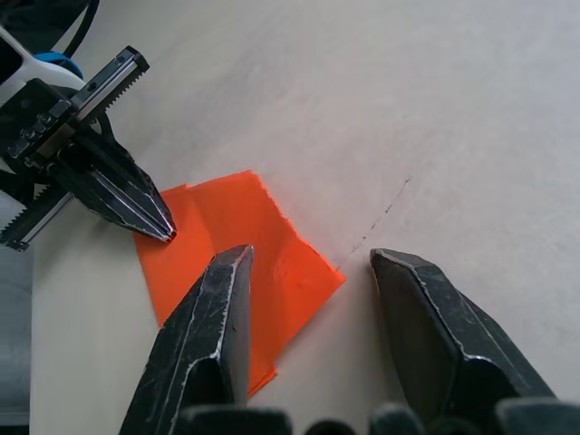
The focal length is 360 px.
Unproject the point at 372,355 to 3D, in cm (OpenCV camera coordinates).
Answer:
(2.2, 3.8, 9.5)

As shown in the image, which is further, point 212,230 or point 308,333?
point 212,230

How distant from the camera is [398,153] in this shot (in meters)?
0.122

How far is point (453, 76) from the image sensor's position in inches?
4.88

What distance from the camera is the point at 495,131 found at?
107 mm

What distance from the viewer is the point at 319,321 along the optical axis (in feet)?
0.351

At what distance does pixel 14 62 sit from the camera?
0.499ft

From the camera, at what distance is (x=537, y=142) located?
3.89 inches

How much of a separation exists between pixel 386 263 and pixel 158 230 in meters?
0.114

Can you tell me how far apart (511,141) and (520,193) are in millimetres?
17

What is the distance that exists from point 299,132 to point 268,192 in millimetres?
30

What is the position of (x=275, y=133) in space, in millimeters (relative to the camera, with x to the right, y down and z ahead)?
(-7, -37, 163)

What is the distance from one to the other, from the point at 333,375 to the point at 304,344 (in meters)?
0.013

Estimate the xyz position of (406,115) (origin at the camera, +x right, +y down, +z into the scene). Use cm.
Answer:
(4.2, -3.6, 12.8)

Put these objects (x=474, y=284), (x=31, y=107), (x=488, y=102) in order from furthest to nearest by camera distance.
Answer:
(x=31, y=107)
(x=488, y=102)
(x=474, y=284)

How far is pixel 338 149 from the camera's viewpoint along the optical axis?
138 millimetres

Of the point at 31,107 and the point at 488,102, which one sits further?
the point at 31,107

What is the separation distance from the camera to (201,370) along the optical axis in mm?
59

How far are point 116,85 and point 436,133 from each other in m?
0.152

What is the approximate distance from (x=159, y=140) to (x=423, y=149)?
0.555 ft

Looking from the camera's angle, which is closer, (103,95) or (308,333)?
(308,333)

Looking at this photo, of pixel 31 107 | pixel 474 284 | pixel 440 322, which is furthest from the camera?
pixel 31 107

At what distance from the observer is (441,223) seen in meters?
0.104
